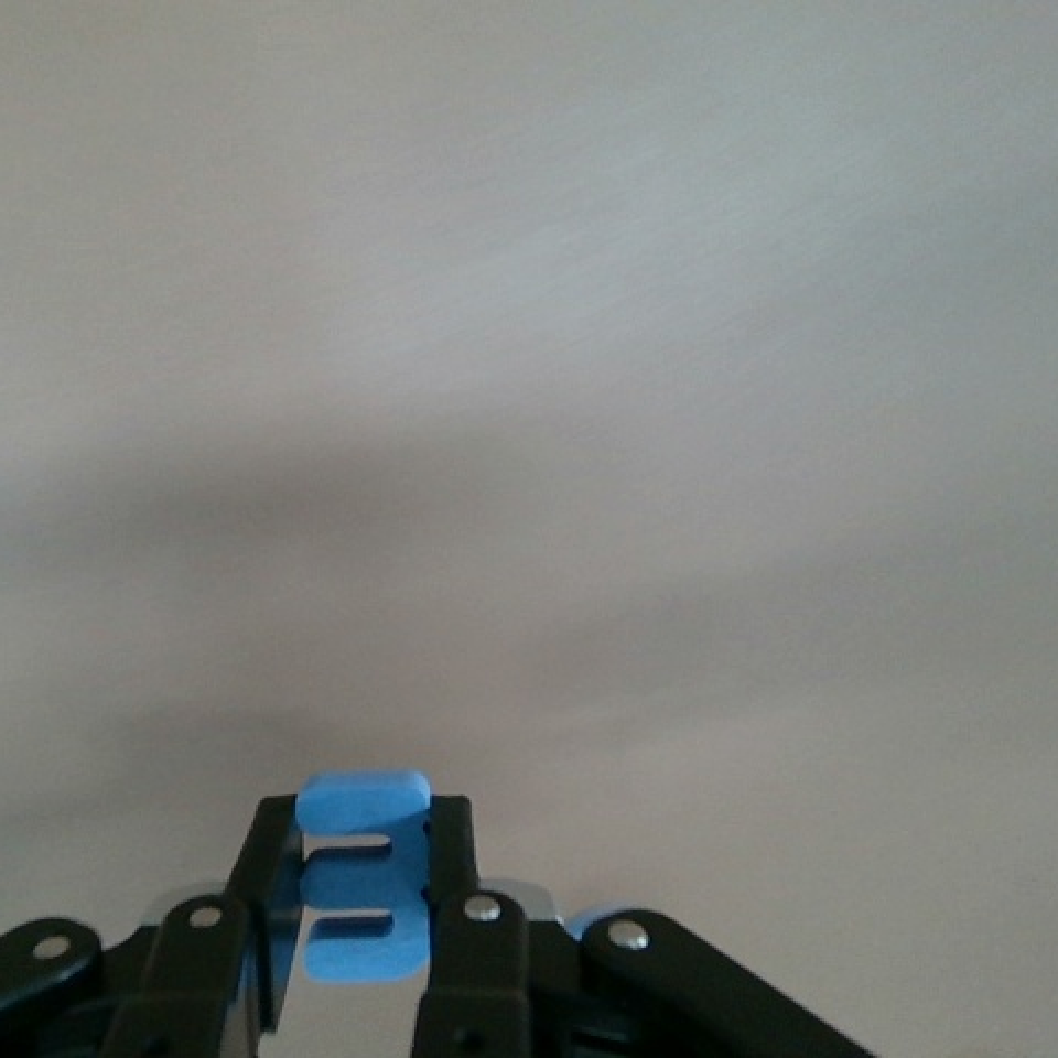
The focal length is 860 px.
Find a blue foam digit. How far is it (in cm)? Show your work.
Position in the image: (382, 946)
Edge pixels: (364, 772), (364, 981)
Apparent size = 981 - 772 = 209 px
Real size ~ 3.6 cm
Distance = focal length * real size / apparent size = 860 * 3.6 / 209 = 14.8 cm
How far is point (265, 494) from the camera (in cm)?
22.2
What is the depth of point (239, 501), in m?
0.223
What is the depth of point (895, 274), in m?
0.209
